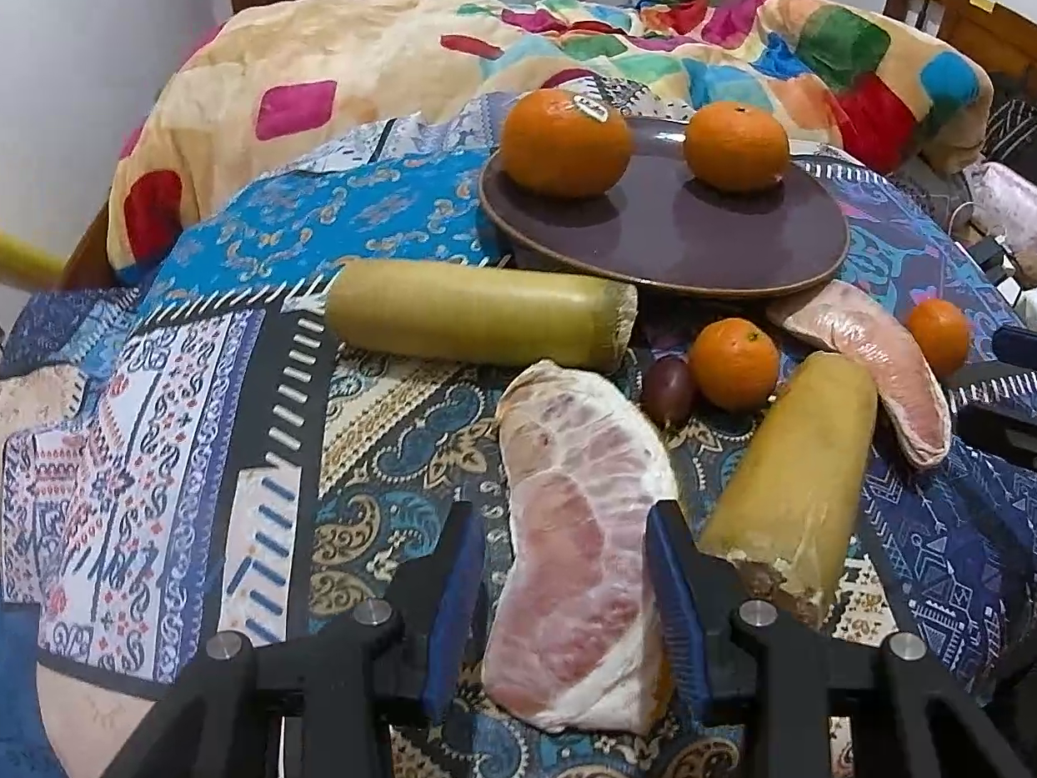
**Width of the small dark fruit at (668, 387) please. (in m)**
0.019 m

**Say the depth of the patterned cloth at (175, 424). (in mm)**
164 mm

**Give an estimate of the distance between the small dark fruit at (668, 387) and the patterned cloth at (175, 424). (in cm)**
19.6 cm

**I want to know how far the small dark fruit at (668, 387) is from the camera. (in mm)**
174 mm

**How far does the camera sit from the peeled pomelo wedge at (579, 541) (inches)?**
4.8 in

